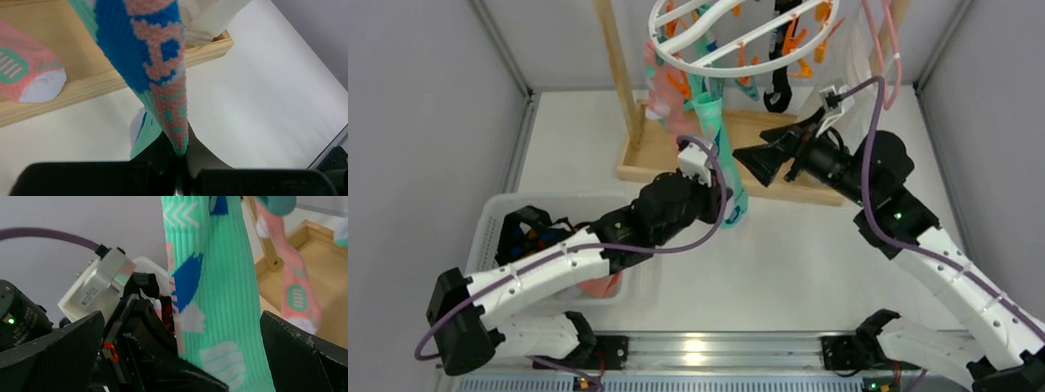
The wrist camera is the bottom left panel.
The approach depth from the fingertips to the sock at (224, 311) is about 4.2 cm.
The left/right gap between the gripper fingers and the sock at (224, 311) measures 3.6 cm right.
